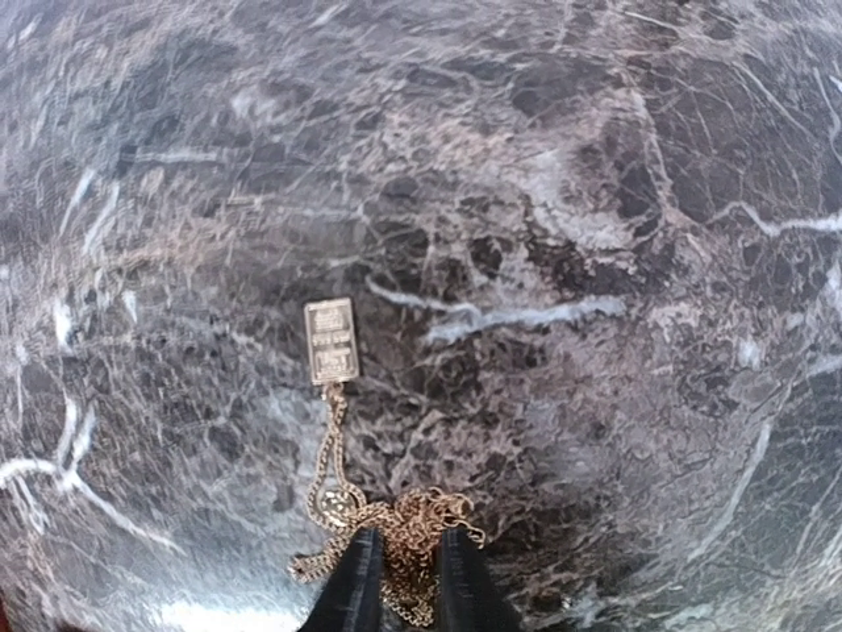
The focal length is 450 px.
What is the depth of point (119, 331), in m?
0.110
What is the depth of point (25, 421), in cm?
11.1
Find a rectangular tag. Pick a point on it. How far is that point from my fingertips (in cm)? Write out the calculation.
Where the fingertips would meet: pixel (410, 545), depth ≈ 9.4 cm
Rectangular tag: pixel (332, 341), depth ≈ 10.3 cm
Ahead = object depth − fingertip depth = 10.3 − 9.4 = 0.9 cm
Right of the fingertips ≈ -1.8 cm
Down from the fingertips ≈ -4.6 cm
Total distance = √(ahead² + right² + down²) = √(0.9² + (-1.8)² + (-4.6)²) = 5.0 cm
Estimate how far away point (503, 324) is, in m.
0.100
